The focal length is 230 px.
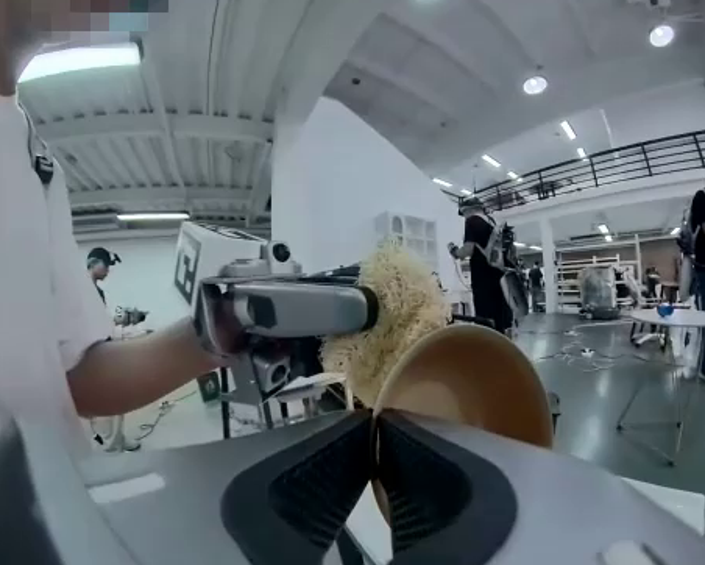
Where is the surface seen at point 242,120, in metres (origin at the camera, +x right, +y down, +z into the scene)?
(-1.121, -1.602, 2.025)

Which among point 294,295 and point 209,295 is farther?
point 209,295

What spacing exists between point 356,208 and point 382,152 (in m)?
1.150

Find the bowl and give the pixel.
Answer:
[474, 376]

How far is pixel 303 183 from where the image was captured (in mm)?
1951

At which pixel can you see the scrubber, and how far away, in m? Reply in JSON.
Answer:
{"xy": [389, 309], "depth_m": 0.122}

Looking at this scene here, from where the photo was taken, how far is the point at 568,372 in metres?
1.520

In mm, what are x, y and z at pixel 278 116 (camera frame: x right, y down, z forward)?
(-704, -1518, 1902)

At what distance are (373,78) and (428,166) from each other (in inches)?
140.50

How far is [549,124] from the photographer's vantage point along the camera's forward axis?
4.503 meters

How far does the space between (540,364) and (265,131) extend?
3.634 meters

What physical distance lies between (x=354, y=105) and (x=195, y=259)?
6787mm

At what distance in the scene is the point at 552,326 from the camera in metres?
3.170

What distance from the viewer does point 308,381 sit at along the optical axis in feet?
3.546

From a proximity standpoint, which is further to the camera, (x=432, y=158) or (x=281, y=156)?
(x=432, y=158)

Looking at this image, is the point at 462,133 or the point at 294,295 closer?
the point at 294,295

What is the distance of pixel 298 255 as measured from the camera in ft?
6.282

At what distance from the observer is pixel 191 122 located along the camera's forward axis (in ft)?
5.929

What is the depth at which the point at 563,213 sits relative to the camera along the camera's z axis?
13.406ft
